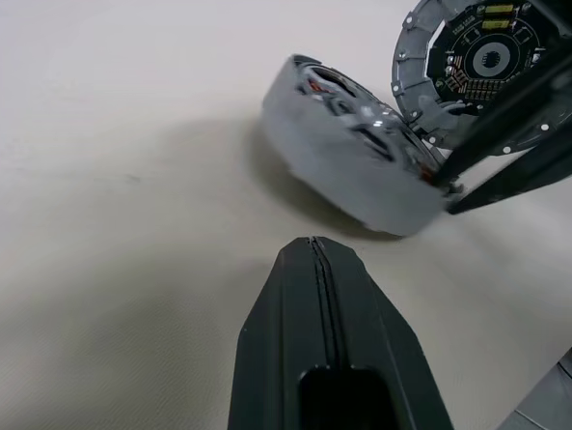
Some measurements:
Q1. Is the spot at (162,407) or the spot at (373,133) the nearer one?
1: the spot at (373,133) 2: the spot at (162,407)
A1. 2

